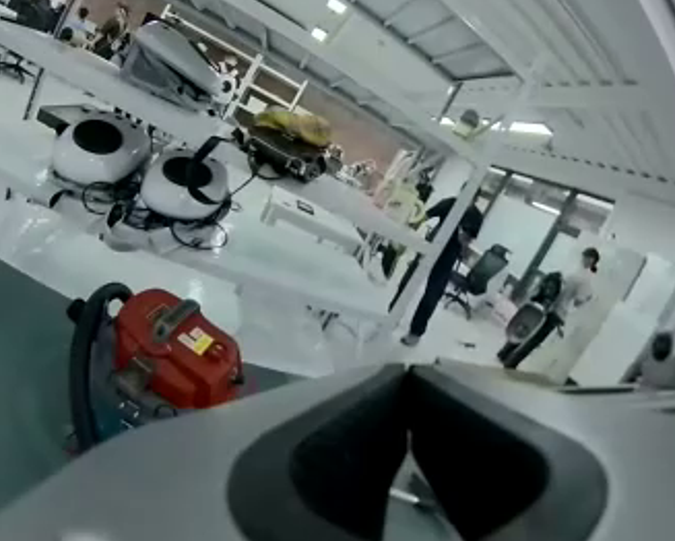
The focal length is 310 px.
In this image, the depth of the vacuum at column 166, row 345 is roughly 0.58 m.
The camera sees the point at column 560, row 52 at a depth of 1.79 m.
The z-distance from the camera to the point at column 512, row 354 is 3.19 m.
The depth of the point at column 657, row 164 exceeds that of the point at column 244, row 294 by 0.35 m.
